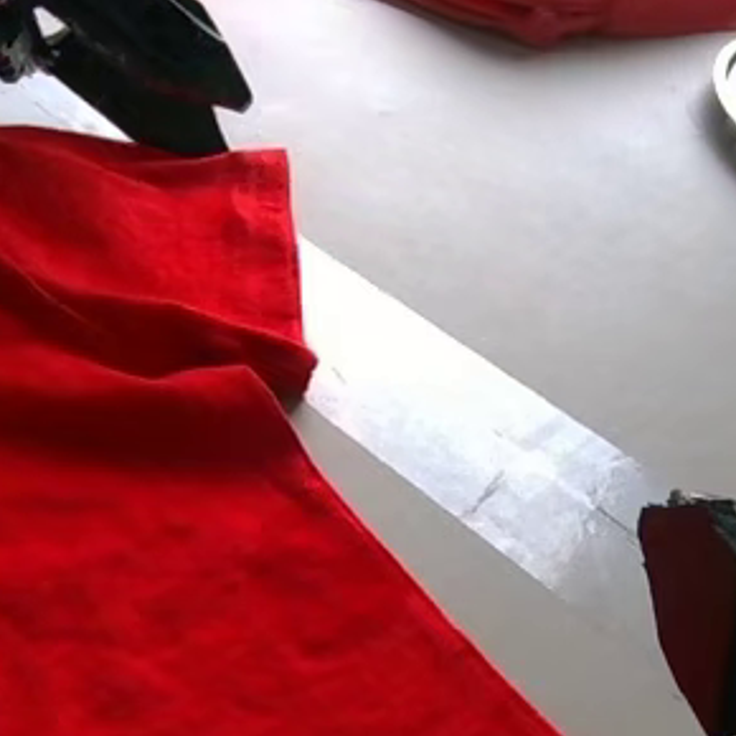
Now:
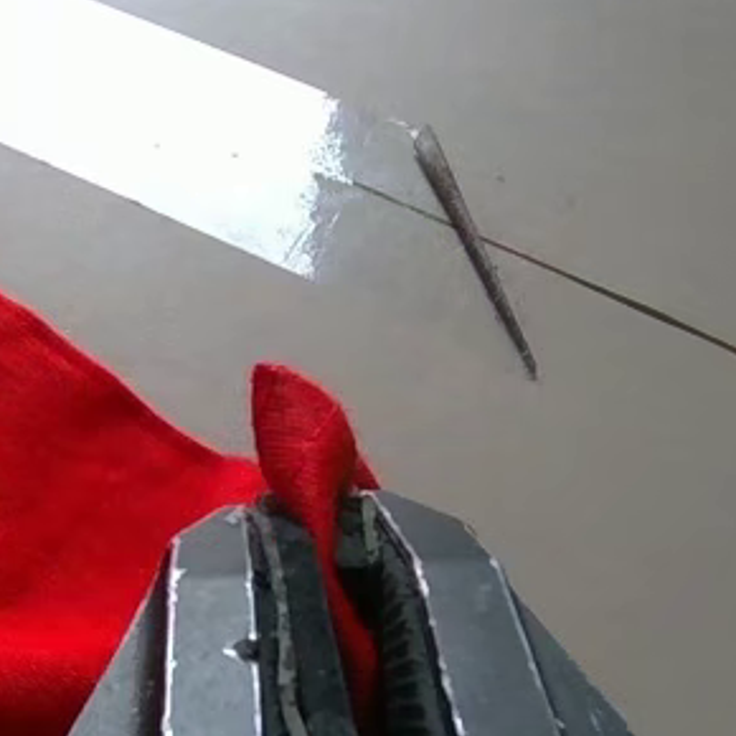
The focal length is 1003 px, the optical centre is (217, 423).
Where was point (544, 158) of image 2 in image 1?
out of view
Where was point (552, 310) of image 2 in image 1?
out of view
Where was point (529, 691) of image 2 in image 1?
on the gripper
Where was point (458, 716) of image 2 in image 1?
on the gripper
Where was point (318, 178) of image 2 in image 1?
out of view
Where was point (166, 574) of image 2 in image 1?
on the gripper
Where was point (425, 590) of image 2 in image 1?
on the gripper
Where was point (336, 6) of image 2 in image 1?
out of view
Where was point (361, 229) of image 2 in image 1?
out of view
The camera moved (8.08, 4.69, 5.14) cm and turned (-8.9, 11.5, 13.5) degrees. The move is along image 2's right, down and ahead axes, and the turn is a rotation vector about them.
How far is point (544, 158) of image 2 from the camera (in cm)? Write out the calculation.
Match in image 1: out of view, so can't triangulate
Depth by eye ≈ 21.9 cm
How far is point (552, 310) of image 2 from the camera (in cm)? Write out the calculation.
Match in image 1: out of view, so can't triangulate
Depth by eye ≈ 18.8 cm
